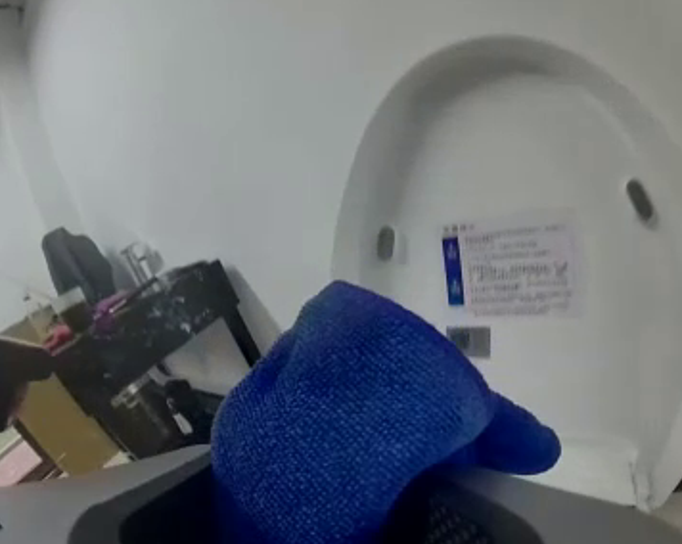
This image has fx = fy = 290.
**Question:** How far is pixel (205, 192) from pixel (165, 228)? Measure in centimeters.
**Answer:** about 24.4 centimeters

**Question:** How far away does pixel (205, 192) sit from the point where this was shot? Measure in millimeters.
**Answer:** about 696 millimeters

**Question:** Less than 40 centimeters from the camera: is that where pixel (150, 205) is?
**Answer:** nope

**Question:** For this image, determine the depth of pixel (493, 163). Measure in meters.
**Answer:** about 0.252 meters

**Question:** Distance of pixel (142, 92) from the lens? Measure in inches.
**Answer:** about 25.2 inches

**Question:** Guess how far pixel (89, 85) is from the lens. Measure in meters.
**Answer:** about 0.703 meters

